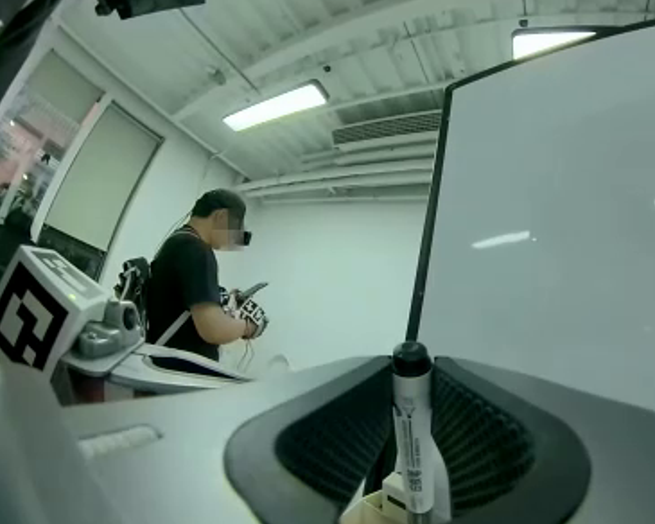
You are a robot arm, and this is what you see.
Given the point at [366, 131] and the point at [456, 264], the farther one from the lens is the point at [366, 131].
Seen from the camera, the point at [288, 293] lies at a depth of 3.24 m.
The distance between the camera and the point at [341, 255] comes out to 2.91 m.
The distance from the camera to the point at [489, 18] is 0.95 m.
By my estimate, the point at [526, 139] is 0.30 m from the camera.
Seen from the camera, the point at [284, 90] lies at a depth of 1.84 m.
